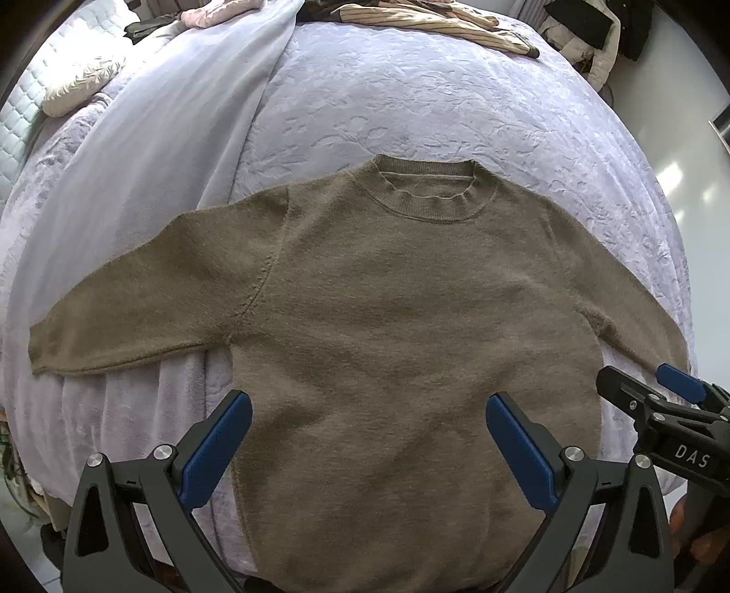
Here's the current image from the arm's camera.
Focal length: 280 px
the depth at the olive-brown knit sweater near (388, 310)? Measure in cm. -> 26 centimeters
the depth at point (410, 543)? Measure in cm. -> 20 centimeters
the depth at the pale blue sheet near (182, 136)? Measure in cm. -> 29 centimeters
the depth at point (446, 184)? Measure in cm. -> 31 centimeters
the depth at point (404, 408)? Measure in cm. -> 24 centimeters
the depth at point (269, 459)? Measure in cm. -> 21 centimeters
